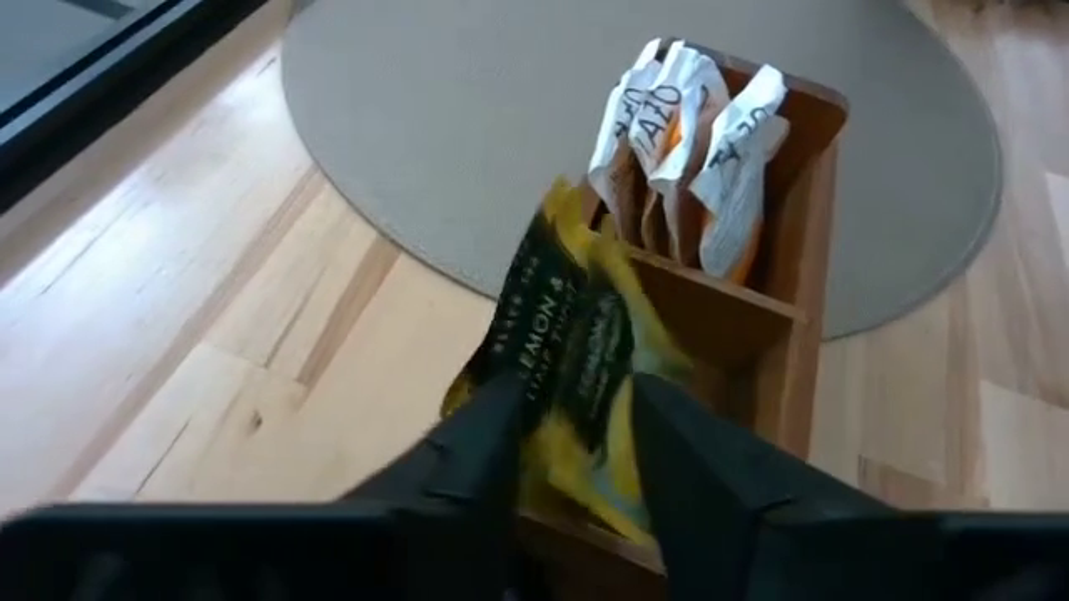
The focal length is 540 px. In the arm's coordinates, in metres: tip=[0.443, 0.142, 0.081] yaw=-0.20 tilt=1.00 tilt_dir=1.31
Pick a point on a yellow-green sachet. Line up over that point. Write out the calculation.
Yellow-green sachet: at (565, 341)
Where the gripper would land: (581, 421)
Offset right in the picture: about -0.004 m
Offset up in the picture: about 0.015 m
Picture right, in the arm's axes = (cos(yaw), sin(yaw)) = (cos(-0.20), sin(-0.20)) = (0.980, -0.199)
Picture up, in the arm's axes = (-sin(yaw), cos(yaw)) = (0.199, 0.980)
Move = offset right * picture right + offset up * picture up = -0.004 * (0.980, -0.199) + 0.015 * (0.199, 0.980) = (-0.001, 0.015) m
Target = tip + move = (0.443, 0.142) + (-0.001, 0.015) = (0.442, 0.157) m
Distance to move = sqrt((-0.001)^2 + 0.015^2) = 0.015 m
Lined up before the move (within 0.02 m)? 0.015 < 0.02, so yes
